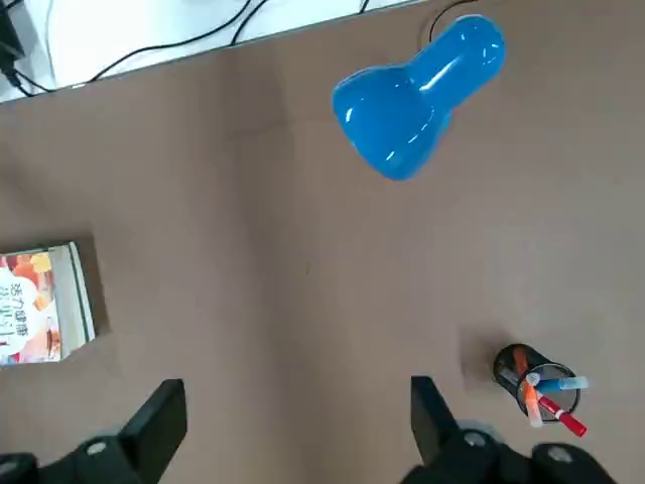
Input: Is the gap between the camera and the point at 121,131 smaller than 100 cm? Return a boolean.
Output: True
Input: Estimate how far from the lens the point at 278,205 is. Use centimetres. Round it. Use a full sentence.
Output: The camera is separated from the point at 278,205 by 64 cm.
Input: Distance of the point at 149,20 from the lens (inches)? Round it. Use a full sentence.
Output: The distance from the camera to the point at 149,20 is 25 in.
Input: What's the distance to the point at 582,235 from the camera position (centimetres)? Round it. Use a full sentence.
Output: The estimated depth of the point at 582,235 from the camera is 63 cm.
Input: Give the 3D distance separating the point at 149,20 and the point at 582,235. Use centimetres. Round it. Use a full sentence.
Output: distance from the point at 149,20 to the point at 582,235 is roughly 78 cm
